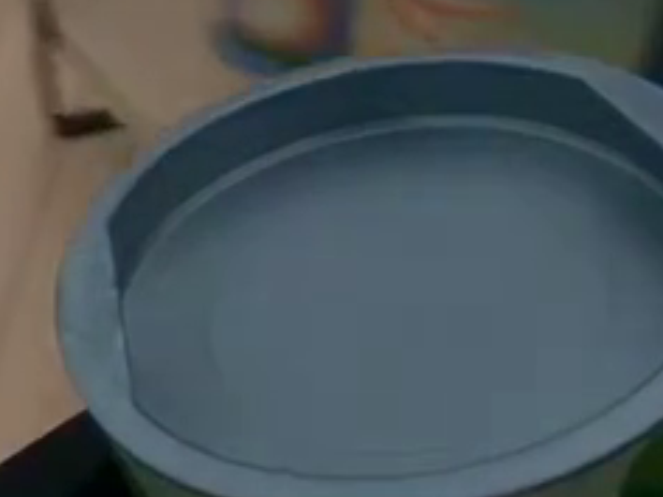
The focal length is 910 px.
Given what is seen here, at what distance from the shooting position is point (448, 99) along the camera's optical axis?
0.124 metres

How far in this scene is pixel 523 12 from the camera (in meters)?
0.170

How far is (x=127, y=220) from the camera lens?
103mm

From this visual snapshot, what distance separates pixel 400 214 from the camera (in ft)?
0.361

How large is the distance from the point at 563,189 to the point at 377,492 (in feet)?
0.186

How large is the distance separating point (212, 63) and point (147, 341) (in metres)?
0.167

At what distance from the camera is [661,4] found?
0.571ft

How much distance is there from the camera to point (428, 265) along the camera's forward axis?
10.4cm

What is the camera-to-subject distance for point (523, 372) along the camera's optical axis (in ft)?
0.298

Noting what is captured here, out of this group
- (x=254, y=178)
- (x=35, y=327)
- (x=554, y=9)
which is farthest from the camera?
(x=35, y=327)

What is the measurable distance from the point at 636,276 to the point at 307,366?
0.119 feet

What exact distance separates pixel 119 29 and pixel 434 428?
0.209 metres

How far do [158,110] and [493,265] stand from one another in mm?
153

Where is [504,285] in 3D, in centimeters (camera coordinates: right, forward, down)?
(1.9, 10.0, 0.4)

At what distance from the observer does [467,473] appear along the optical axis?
0.216ft

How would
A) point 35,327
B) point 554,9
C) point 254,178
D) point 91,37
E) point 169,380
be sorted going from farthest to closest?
point 91,37 → point 35,327 → point 554,9 → point 254,178 → point 169,380

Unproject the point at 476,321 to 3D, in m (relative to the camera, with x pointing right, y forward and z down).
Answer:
(0.016, 0.097, 0.008)

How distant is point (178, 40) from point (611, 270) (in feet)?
0.620

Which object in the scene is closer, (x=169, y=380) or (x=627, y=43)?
(x=169, y=380)

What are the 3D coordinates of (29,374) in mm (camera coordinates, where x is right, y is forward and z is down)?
(-73, 221, 31)

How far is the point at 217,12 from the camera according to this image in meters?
0.253

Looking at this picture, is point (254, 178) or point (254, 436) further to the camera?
point (254, 178)

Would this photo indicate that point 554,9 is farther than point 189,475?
Yes
